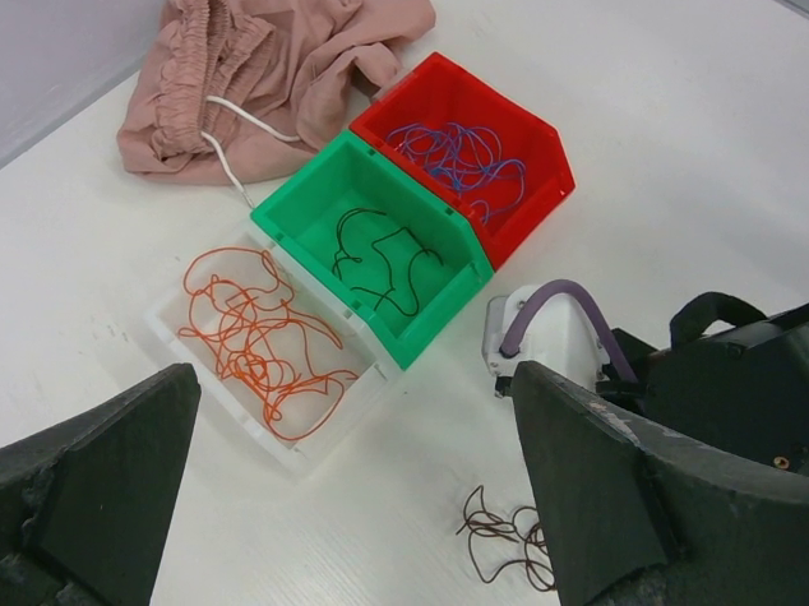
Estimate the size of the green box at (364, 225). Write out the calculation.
Physical size ≈ 18.2 cm
Edges: (305, 166), (455, 315)
Size in pixels = √((455 - 305)² + (315 - 166)²) = 211 px
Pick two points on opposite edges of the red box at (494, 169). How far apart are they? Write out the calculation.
Physical size ≈ 18.2 cm
Edges: (402, 80), (544, 218)
Size in pixels = √((544 - 402)² + (218 - 80)²) = 198 px
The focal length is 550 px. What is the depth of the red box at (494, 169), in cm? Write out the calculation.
Distance = focal length × physical size / size in pixels = 550 × 18.2 / 198 = 50.6 cm
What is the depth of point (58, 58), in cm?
57.9
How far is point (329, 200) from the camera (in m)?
0.541
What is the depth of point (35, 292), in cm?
53.8
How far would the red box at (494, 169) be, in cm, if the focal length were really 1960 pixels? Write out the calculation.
Distance = focal length × physical size / size in pixels = 1960 × 18.2 / 198 = 180.2 cm
